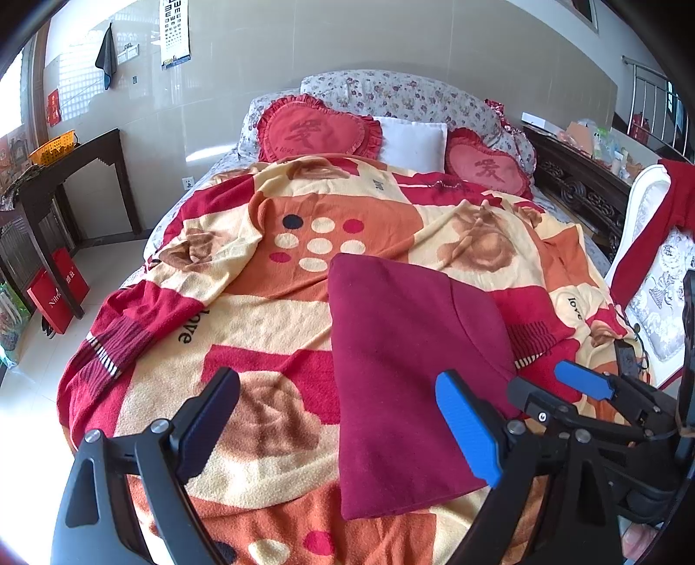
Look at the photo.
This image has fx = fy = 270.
The depth at the spot at (473, 240) is 0.403 metres.
The estimated depth of the spot at (285, 184) from the camera is 0.492 metres.
The estimated depth of the spot at (167, 194) from the camera is 1.360 metres.
Relative to the camera, the spot at (369, 84) sits at a depth of 0.794 metres.
The spot at (454, 172) is more remote from the camera than the spot at (185, 333) by 0.600 metres.
